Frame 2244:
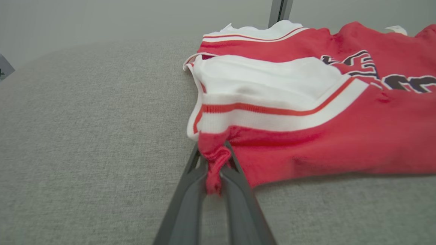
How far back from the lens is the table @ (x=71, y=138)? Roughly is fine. about 0.15m
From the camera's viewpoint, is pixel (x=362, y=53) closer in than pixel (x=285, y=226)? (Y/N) N
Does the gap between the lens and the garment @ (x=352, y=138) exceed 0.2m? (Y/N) N
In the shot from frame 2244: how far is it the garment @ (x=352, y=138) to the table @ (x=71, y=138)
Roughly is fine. about 0.22m
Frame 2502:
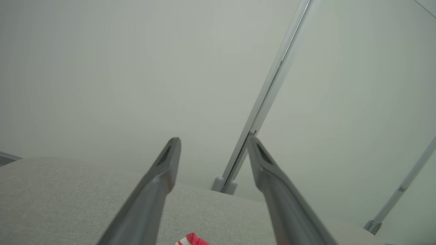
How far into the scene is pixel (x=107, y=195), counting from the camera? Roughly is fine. about 0.30m
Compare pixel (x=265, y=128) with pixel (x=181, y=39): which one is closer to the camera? pixel (x=181, y=39)
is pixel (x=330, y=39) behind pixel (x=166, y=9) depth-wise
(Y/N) Y
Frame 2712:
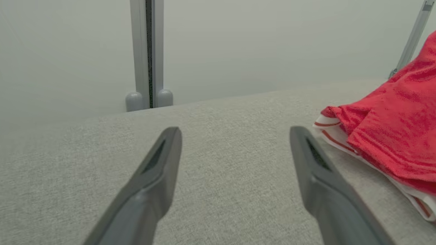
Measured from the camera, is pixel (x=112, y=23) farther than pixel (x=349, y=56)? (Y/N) N
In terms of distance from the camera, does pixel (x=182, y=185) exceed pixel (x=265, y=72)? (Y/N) N
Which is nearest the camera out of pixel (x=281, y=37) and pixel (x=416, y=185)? pixel (x=416, y=185)
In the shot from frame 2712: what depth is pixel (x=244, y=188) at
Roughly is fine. about 0.23m
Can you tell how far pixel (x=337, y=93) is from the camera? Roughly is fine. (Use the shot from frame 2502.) about 0.71m
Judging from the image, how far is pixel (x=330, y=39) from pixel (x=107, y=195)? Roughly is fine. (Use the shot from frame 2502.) about 0.88m
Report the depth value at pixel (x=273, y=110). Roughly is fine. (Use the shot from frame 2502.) about 0.70m
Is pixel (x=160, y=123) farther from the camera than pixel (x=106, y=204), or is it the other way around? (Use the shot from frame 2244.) pixel (x=160, y=123)
